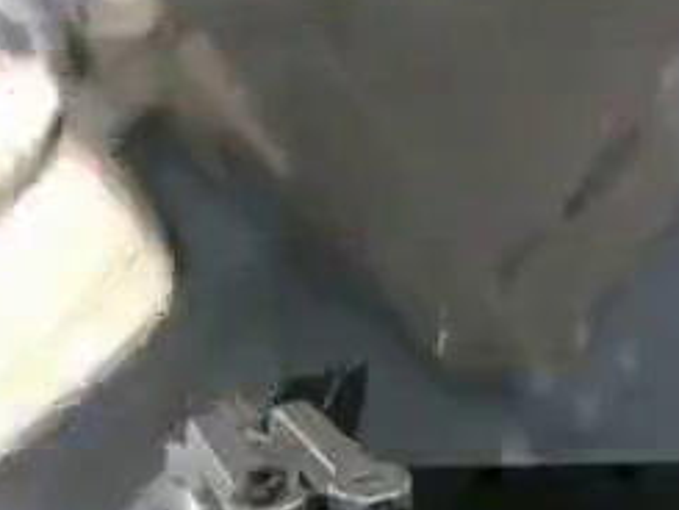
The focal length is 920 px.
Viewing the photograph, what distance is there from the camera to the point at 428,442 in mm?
700

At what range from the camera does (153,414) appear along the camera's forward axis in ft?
2.90

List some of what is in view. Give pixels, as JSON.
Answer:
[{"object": "dryer", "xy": [527, 12]}]

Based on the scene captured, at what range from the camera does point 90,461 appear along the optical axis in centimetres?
88.5

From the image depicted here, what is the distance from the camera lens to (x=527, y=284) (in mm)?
634

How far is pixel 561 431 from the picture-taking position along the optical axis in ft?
2.11

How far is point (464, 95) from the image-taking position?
1.761 ft

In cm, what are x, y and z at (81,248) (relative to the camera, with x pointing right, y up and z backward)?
(-22.7, 0.9, -88.4)

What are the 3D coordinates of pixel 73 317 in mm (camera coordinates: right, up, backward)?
(-237, -54, -901)

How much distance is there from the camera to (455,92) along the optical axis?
1.751ft

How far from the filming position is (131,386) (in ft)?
3.02
